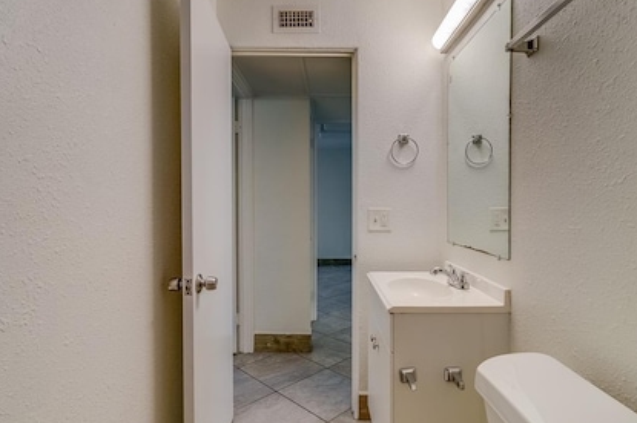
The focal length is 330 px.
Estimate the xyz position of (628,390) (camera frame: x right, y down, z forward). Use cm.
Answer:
(67, 39, 76)

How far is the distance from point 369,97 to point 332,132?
121 inches

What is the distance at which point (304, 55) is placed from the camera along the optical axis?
1898mm

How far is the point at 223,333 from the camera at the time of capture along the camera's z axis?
4.65 feet

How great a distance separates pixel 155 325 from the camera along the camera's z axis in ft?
3.53

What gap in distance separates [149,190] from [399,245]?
1277 mm

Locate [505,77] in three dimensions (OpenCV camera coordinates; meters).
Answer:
(0.66, -0.48, 1.30)

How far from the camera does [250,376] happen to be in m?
2.16

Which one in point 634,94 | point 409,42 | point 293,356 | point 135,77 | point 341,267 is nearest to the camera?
point 634,94

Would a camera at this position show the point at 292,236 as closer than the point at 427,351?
No

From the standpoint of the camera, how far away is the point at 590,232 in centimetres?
89

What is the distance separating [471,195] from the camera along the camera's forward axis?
1520 millimetres

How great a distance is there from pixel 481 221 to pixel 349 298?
2997 mm

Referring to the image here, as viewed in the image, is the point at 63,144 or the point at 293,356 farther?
the point at 293,356

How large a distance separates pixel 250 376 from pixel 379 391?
118 cm

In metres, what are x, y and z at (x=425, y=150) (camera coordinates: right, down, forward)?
(0.55, -0.31, 1.84)

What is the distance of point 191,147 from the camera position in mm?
1065

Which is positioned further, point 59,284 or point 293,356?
point 293,356

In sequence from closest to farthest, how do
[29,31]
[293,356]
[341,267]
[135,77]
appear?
[29,31] → [135,77] → [293,356] → [341,267]

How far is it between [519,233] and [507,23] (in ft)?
2.48

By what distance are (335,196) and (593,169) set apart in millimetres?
5587

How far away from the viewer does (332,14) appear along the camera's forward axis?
1850mm

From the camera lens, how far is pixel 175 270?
1.25 meters
